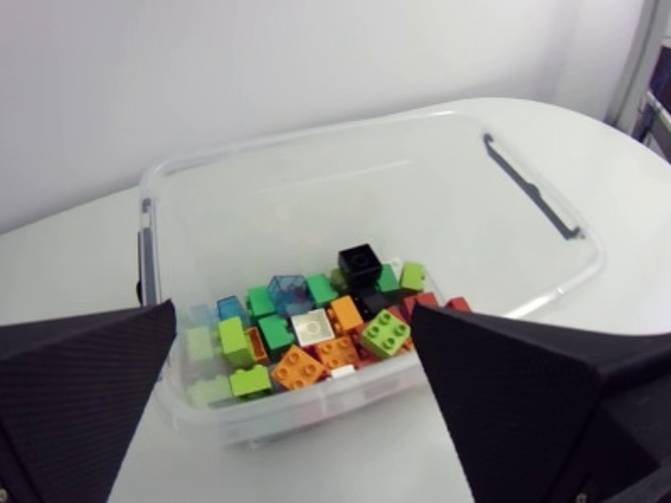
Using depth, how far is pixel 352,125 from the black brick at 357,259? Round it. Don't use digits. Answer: Thirteen centimetres.
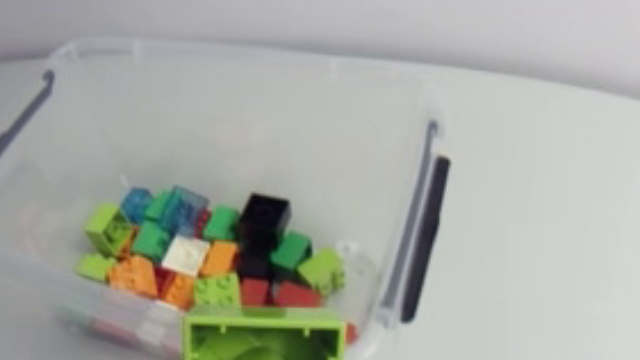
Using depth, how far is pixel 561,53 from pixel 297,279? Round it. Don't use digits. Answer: Forty-two centimetres.
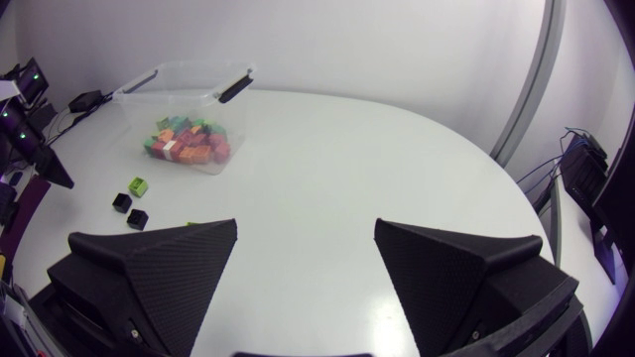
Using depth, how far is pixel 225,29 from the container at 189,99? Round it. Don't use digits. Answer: Forty-eight centimetres.
